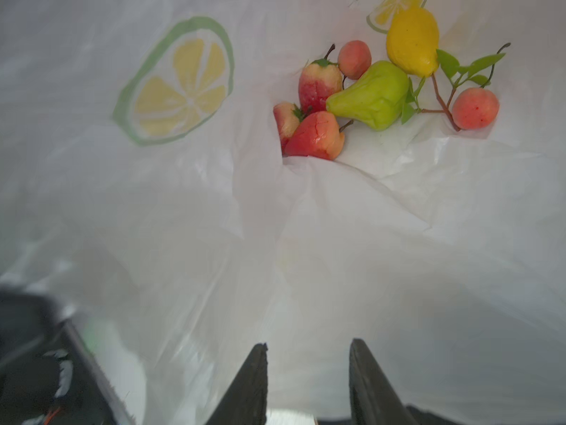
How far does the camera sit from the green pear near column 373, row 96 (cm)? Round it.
25 cm.

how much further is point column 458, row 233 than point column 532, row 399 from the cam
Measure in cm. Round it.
5 cm.

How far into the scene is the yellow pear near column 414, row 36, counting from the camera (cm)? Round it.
23 cm.

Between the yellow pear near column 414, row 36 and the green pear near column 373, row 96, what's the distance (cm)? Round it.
6 cm.

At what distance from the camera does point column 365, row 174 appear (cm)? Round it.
27 cm.

